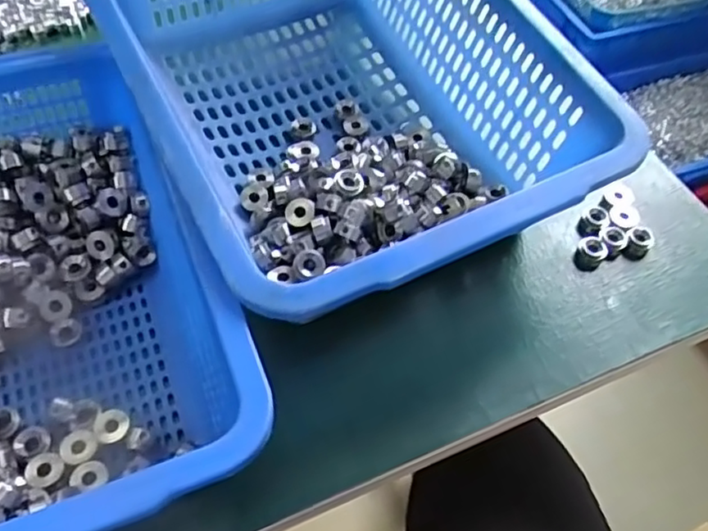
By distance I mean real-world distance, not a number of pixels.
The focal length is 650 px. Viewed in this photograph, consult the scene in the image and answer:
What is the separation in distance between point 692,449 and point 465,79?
1172mm

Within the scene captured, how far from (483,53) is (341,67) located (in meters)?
0.133

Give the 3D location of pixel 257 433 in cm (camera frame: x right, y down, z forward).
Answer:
(-4.2, 7.4, 28.8)

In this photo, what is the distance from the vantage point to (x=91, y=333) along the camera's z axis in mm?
414

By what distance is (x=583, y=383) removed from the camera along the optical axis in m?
0.407

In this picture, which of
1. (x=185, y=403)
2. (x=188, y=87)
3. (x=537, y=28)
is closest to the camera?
(x=185, y=403)

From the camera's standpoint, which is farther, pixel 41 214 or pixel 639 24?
pixel 639 24

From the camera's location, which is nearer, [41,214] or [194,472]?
[194,472]

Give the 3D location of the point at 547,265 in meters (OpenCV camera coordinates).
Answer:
(0.137, 0.000, 0.462)

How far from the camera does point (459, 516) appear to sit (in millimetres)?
561

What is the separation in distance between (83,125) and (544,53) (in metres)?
0.317

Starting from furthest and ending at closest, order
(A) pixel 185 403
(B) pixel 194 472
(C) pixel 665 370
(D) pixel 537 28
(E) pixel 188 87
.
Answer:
(C) pixel 665 370 > (E) pixel 188 87 > (D) pixel 537 28 > (A) pixel 185 403 > (B) pixel 194 472

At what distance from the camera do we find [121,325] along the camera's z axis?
16.48 inches

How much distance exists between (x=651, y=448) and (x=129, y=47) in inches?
55.92

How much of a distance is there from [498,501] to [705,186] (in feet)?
3.962

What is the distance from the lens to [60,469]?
0.356 m

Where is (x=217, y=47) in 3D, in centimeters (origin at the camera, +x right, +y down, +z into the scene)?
(-11.5, -18.3, 54.9)

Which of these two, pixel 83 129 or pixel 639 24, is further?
pixel 639 24

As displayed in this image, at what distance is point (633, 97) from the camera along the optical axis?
159.3 centimetres

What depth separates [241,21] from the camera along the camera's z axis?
0.554 meters

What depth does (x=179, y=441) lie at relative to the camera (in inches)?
14.80

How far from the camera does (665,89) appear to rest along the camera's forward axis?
1.619m

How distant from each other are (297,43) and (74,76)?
0.650ft
